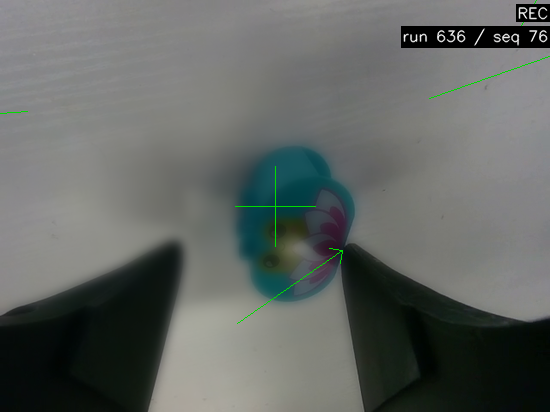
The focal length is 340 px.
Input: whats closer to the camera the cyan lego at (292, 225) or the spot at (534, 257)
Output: The nearer one is the cyan lego at (292, 225).
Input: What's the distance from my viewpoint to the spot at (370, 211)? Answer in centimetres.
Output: 17.1cm, roughly.
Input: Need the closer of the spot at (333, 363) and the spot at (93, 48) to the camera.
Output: The spot at (93, 48) is the nearer one.
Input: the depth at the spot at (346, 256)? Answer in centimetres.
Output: Somewhere near 13.5cm.
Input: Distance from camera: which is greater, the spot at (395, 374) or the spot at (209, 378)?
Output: Farther: the spot at (209, 378)
